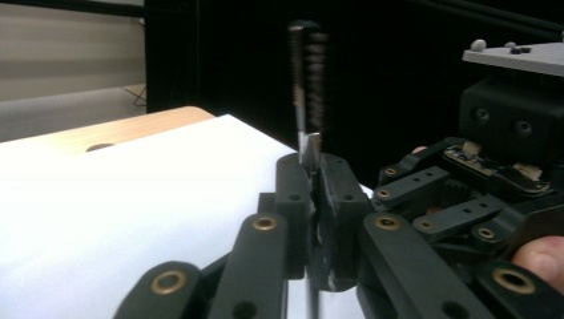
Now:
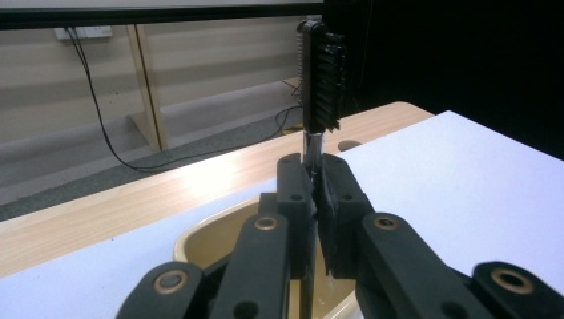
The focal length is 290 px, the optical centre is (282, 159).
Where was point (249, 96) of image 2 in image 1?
[78, 104]
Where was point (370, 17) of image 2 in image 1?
[200, 29]
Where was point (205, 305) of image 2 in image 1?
on the gripper
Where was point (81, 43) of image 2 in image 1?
out of view
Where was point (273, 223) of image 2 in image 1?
on the gripper
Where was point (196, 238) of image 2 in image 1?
out of view
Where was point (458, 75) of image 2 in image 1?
[274, 87]
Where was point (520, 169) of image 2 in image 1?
[266, 163]
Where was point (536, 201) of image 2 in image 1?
[264, 189]
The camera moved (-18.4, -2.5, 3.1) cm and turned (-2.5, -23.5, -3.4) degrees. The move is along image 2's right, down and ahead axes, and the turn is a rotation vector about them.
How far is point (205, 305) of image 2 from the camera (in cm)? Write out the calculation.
Match in image 1: it moves with the camera, so can't triangulate
Estimated depth ≈ 5.8 cm
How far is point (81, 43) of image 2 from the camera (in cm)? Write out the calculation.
Match in image 1: out of view, so can't triangulate
Estimated depth ≈ 104.1 cm
